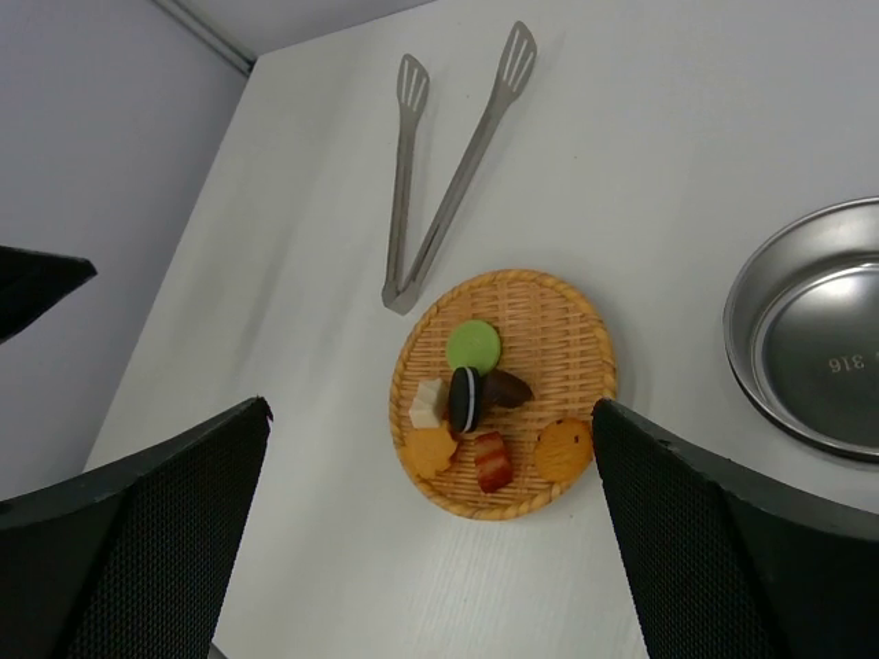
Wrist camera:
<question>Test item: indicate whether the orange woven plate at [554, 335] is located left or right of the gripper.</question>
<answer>right</answer>
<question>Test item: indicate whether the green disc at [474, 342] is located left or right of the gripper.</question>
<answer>right</answer>
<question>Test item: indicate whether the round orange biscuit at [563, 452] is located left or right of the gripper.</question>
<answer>right</answer>
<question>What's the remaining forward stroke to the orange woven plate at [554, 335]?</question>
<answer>0.158 meters</answer>
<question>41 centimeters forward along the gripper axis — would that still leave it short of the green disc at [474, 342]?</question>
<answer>nope</answer>
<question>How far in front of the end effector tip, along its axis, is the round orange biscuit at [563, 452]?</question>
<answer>0.075 meters</answer>
